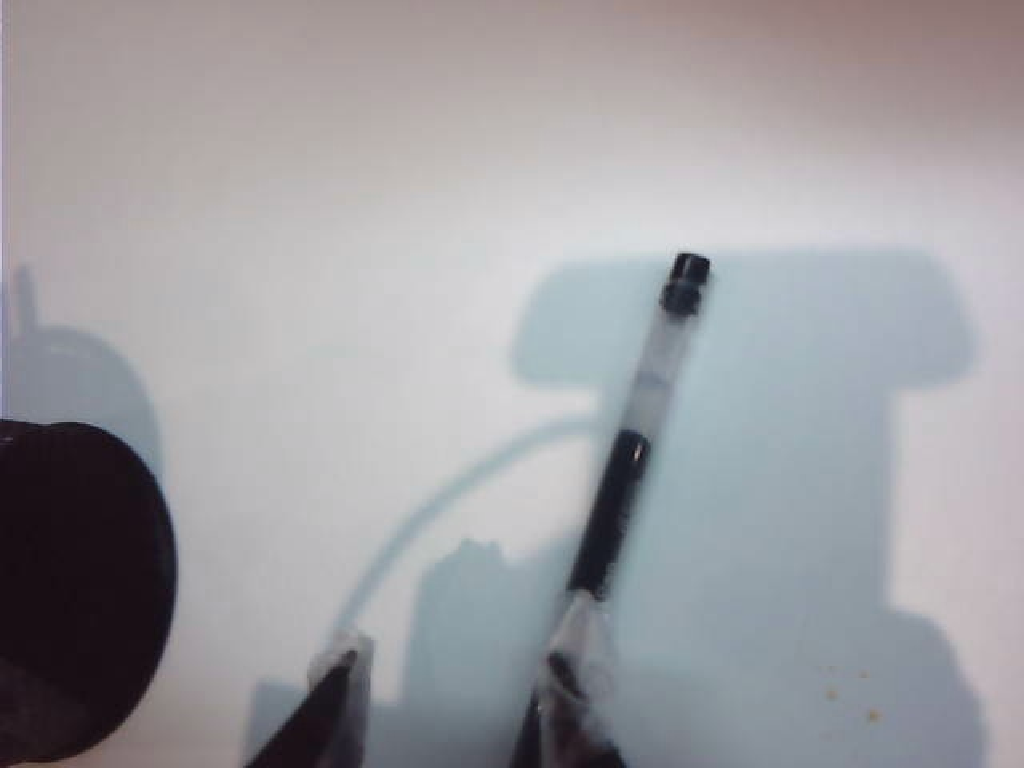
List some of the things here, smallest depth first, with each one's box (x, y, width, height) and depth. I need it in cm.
- black pen: [510, 254, 200, 514], 13.9 cm
- black cylindrical object: [0, 421, 176, 345], 17.0 cm

